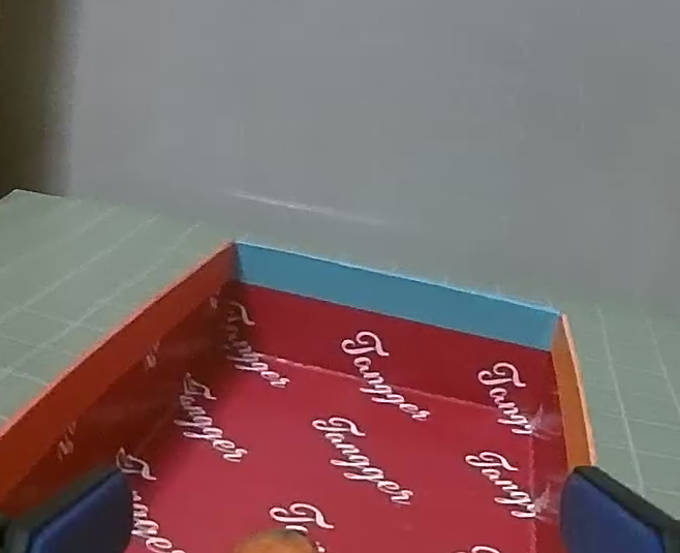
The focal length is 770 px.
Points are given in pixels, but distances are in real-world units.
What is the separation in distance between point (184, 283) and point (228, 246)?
0.167 ft

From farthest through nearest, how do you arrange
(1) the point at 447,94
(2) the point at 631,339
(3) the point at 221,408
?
(1) the point at 447,94 > (2) the point at 631,339 > (3) the point at 221,408

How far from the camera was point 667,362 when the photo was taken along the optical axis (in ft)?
1.524

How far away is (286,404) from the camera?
1.131ft

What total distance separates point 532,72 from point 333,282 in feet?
0.895

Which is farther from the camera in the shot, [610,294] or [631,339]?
[610,294]

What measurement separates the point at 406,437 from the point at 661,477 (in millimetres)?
125

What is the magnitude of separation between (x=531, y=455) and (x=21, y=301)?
0.285 metres

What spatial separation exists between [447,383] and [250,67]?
0.333 m

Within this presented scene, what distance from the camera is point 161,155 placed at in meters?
0.627

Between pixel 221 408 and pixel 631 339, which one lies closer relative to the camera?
pixel 221 408

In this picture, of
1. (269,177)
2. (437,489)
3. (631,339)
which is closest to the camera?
(437,489)

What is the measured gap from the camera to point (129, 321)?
27.2 centimetres

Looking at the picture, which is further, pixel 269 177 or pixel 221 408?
pixel 269 177

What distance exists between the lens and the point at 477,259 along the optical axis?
1.940 feet

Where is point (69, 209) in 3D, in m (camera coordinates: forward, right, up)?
(0.579, -0.212, 0.053)

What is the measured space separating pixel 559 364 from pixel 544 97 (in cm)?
29.0

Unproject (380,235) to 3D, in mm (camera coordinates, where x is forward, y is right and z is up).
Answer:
(604, 32, 32)

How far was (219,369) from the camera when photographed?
1.198 feet

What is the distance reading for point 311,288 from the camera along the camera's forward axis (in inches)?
14.70

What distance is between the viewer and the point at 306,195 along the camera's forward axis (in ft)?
1.997

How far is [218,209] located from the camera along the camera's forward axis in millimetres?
629

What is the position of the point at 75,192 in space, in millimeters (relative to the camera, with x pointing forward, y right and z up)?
(655, -234, 75)
